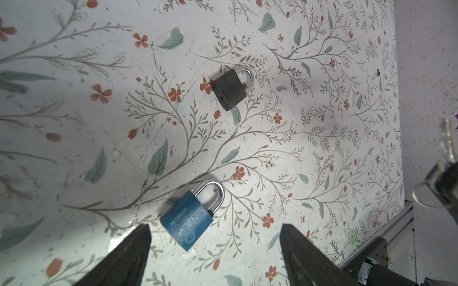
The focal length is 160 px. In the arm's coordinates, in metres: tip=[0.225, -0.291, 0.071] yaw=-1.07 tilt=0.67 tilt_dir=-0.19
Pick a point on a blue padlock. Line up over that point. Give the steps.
Blue padlock: pixel (191, 219)
Where the gripper would land: (186, 205)
Offset right in the picture ≈ 0.004 m
Offset up in the picture ≈ -0.013 m
Picture right, in the arm's axes = (cos(yaw), sin(yaw)) = (cos(-1.07), sin(-1.07)) = (0.480, -0.877)
Picture up, in the arm's axes = (-sin(yaw), cos(yaw)) = (0.877, 0.480)
Move = offset right × picture right + offset up × picture up = 0.004 × (0.480, -0.877) + (-0.013) × (0.877, 0.480) = (-0.009, -0.010) m
Target = tip + move = (0.225, -0.291) + (-0.009, -0.010) = (0.216, -0.301) m
Distance to move = √((-0.009)² + (-0.010)²) = 0.013 m
Lined up before moving (within 0.02 m)? 0.013 < 0.02, so yes
